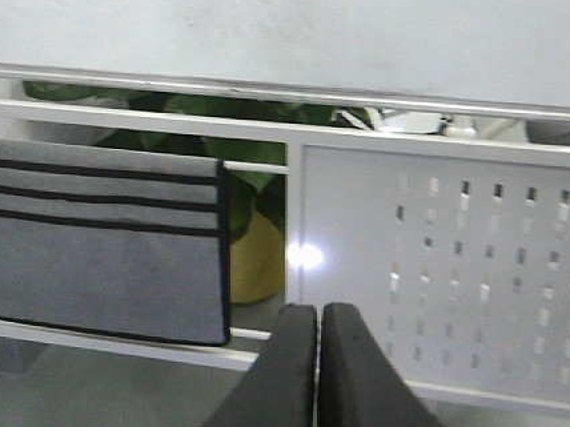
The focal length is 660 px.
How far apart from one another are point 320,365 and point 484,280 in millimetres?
788

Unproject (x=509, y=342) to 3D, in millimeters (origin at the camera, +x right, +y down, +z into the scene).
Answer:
(298, 172, 874)

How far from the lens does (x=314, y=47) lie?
2.530 ft

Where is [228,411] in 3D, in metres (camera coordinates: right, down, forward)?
(-0.007, 0.024, 0.083)

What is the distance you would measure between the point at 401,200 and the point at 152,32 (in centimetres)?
37.0

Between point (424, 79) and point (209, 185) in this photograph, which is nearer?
point (424, 79)

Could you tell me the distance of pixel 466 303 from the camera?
0.86m

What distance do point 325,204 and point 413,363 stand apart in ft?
0.87

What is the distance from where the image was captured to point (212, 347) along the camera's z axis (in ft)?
3.27

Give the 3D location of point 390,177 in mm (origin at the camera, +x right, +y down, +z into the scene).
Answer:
(132, -45, 816)

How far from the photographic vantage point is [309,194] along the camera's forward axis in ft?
2.80

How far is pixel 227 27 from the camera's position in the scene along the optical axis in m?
0.79

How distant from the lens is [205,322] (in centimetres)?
96.1

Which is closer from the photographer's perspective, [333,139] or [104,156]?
[333,139]

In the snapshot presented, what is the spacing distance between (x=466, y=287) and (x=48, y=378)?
3.596 ft

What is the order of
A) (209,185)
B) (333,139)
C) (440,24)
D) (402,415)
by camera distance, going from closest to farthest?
(402,415) → (440,24) → (333,139) → (209,185)

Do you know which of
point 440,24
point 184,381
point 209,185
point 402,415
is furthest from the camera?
point 184,381

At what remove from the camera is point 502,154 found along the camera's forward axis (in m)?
0.76

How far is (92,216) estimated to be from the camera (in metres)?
0.93

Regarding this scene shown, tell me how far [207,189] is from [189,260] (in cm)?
11.1

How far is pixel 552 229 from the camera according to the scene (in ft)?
2.61

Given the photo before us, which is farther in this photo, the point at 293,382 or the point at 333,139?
the point at 333,139

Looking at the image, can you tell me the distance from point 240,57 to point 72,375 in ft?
3.49
